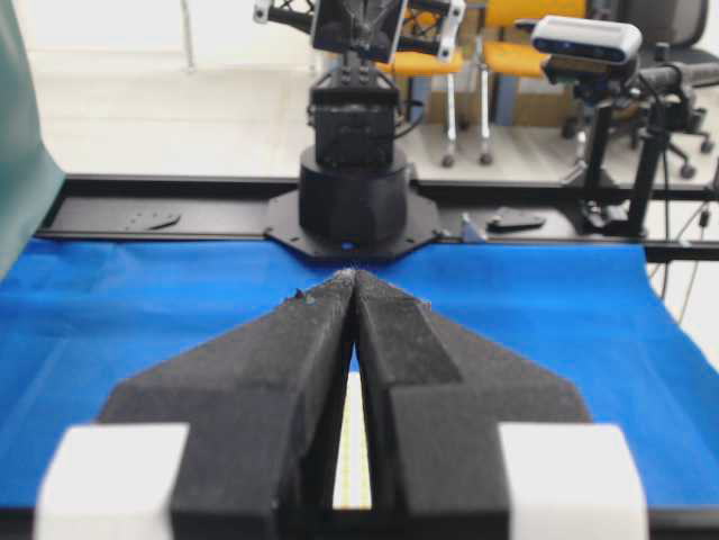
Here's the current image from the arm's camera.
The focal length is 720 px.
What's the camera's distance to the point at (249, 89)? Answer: 430.0 cm
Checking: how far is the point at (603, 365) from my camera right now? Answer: 57.3 cm
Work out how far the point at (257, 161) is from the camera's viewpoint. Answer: 330.5 cm
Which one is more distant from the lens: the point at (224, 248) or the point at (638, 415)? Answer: The point at (224, 248)
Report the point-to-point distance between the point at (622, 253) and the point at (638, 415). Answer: 21.8 cm
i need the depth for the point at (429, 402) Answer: 8.9 cm
